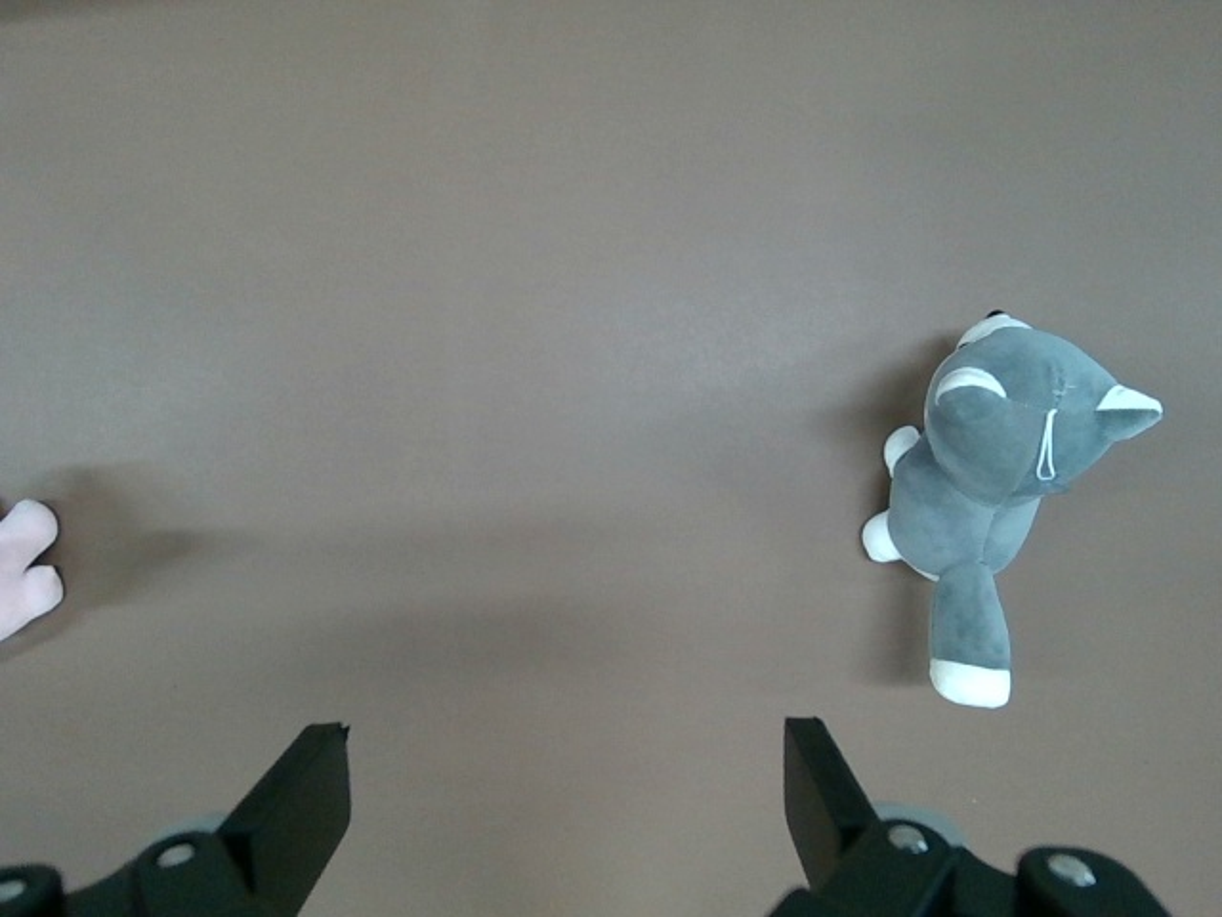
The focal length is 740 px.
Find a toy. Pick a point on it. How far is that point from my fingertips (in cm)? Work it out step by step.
Where the fingertips would meet: at (567, 730), depth: about 16.4 cm
Toy: at (31, 591), depth: about 58.8 cm
Ahead = object depth - fingertip depth = 58.8 - 16.4 = 42.4 cm
Right of the fingertips: about -45.8 cm
Down from the fingertips: about 4.4 cm
Straight-line distance = sqrt(ahead^2 + right^2 + down^2) = sqrt(42.4^2 + (-45.8)^2 + 4.4^2) = 62.6 cm
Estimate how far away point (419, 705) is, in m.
0.62
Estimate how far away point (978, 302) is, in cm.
59.8
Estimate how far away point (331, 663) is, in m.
0.62
